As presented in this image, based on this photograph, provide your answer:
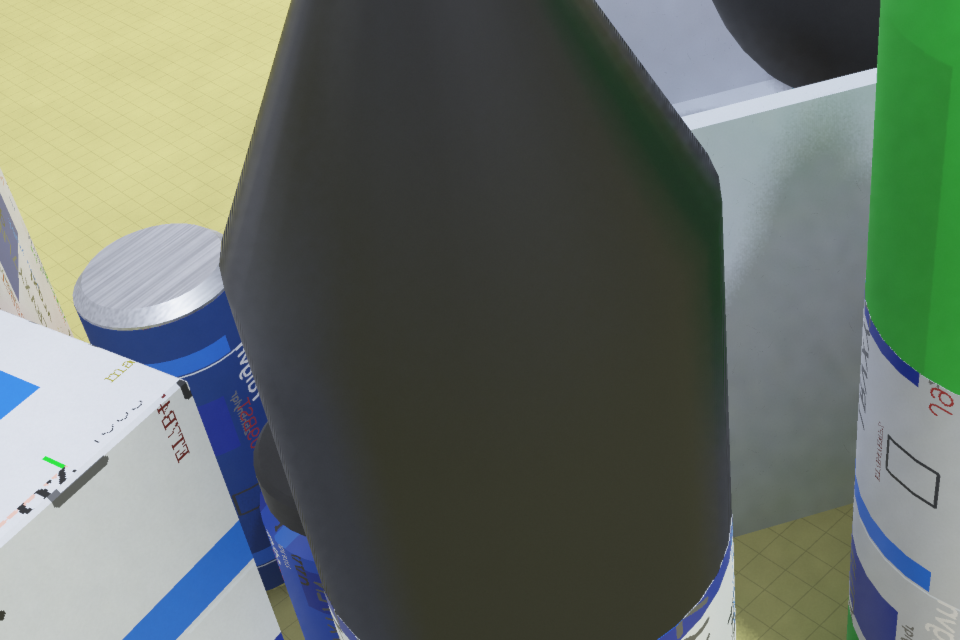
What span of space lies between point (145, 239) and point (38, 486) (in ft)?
0.71

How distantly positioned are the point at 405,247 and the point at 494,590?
0.07 meters

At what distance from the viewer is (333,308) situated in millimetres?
196

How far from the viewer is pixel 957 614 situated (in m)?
0.32

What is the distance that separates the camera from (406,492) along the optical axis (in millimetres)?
211

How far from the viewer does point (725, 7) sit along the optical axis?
47.5 cm

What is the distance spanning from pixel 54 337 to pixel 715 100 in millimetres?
508

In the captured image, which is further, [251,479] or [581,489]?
[251,479]

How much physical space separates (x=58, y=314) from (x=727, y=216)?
0.31 m

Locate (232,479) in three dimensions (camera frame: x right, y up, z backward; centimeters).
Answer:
(-8.2, -5.3, -43.2)

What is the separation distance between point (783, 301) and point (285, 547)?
168 mm

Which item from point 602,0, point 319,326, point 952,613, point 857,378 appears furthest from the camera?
point 602,0

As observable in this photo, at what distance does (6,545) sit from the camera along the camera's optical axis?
205 mm

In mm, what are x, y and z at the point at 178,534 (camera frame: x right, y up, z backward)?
(-56, -40, -239)

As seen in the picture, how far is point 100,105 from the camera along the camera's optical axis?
0.80 metres

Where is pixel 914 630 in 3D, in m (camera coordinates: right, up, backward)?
(0.114, -0.081, -0.339)

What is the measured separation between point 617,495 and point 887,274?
10.7 centimetres

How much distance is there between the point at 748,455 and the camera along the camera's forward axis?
438 mm

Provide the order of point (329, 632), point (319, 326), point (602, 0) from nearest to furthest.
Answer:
point (319, 326)
point (329, 632)
point (602, 0)

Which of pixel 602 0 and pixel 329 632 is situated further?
pixel 602 0

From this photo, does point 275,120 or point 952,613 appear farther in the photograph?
point 952,613

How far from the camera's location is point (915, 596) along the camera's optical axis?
332 millimetres

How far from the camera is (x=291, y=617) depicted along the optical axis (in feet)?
1.51
